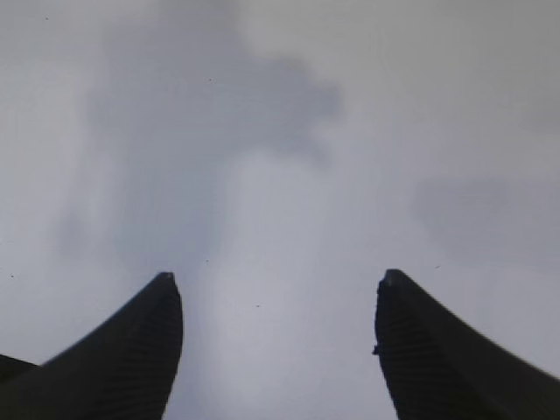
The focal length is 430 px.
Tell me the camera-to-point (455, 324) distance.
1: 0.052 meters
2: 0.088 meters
2
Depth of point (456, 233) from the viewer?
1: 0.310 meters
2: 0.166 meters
1
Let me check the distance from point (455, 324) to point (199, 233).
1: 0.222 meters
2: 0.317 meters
1
